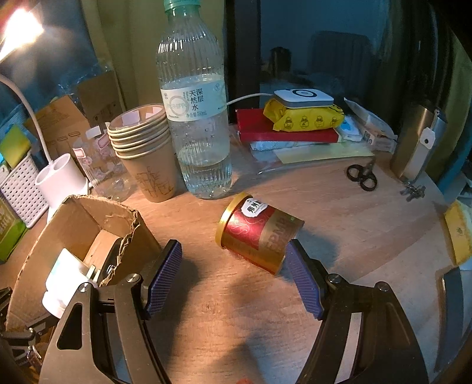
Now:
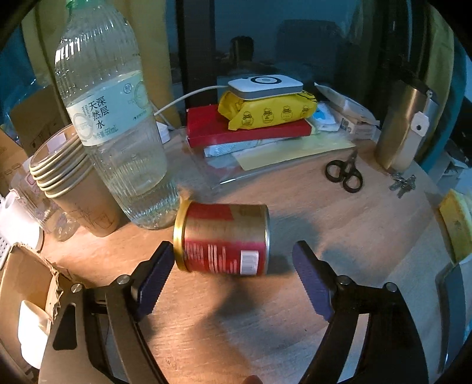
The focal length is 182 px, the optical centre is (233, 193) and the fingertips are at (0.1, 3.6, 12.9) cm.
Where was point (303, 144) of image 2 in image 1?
[330, 149]
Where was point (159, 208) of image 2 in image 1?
[215, 183]
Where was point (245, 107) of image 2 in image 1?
[287, 114]
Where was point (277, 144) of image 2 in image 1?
[309, 147]
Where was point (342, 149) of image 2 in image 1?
[362, 157]
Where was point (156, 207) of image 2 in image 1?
[212, 181]
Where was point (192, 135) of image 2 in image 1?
[242, 131]
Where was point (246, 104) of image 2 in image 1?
[288, 111]
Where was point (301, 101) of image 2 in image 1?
[331, 113]
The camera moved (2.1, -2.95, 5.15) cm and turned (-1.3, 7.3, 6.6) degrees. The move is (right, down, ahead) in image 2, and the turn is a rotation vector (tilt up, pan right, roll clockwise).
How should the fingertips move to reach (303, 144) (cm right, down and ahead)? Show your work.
Match in image 1: (330, 149)
Lens distortion: too large to triangulate
Estimated depth ≈ 25.2 cm
Right of the camera ≈ 10.4 cm
Down from the camera ≈ -7.3 cm
From the fingertips = (right, down, depth) − fingertips = (10.4, -7.3, 25.2) − (0.1, 3.6, 12.9) = (10.3, -10.9, 12.3) cm
Between the fingers? no
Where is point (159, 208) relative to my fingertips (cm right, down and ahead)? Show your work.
Match in image 1: (215, 183)
Lens distortion: too large to triangulate
Estimated depth ≈ 16.0 cm
Right of the camera ≈ -6.9 cm
Down from the camera ≈ 1.5 cm
From the fingertips = (right, down, depth) − fingertips = (-6.9, 1.5, 16.0) − (0.1, 3.6, 12.9) = (-7.0, -2.1, 3.1) cm
Between the fingers? no
